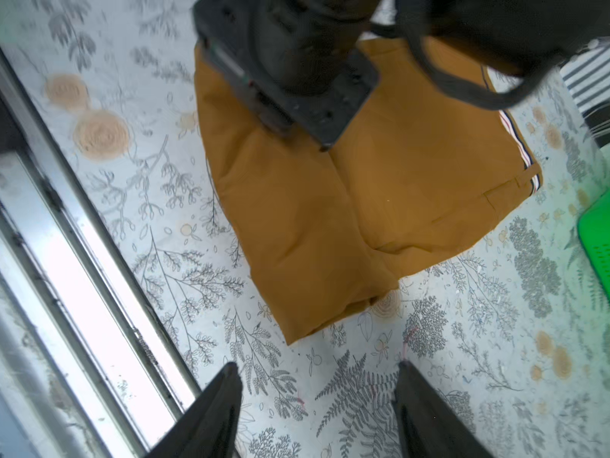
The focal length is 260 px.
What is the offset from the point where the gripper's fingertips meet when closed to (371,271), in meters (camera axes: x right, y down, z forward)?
(0.047, -0.020, 0.103)

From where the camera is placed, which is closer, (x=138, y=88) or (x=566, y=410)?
(x=138, y=88)

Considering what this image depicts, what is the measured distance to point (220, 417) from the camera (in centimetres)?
7.7

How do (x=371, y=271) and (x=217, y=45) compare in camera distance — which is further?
(x=371, y=271)

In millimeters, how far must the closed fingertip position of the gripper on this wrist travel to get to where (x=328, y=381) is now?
168

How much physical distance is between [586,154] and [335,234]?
0.547 metres

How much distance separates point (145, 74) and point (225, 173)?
118 mm

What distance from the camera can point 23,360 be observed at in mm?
184

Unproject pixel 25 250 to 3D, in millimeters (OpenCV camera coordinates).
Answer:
(-202, 15, 195)

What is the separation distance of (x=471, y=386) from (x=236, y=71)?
368mm

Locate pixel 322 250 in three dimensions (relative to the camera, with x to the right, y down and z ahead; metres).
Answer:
(0.014, 0.016, 0.200)

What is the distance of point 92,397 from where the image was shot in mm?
192

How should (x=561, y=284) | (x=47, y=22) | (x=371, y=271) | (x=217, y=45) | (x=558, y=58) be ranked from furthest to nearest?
(x=561, y=284) > (x=47, y=22) > (x=371, y=271) > (x=217, y=45) > (x=558, y=58)

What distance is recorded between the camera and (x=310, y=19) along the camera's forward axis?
109 mm

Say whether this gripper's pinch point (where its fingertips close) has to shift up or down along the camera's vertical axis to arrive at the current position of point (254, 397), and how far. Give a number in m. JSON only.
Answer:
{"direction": "down", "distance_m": 0.083}

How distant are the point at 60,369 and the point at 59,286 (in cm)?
5.4

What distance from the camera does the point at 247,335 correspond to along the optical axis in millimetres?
227

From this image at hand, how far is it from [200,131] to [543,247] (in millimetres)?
469

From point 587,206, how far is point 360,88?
50.0cm

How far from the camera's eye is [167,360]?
0.684ft

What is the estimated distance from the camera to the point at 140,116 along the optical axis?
9.13 inches

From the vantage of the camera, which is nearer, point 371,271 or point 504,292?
point 371,271

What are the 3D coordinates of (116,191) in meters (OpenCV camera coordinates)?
(-0.154, -0.029, 0.218)

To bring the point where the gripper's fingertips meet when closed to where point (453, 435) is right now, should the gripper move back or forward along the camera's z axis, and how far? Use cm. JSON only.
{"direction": "back", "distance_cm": 3.5}

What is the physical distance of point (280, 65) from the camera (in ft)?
0.455

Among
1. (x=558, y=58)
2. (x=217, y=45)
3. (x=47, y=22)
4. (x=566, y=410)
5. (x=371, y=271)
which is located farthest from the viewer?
(x=566, y=410)

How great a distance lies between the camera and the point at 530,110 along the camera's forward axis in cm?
40.4
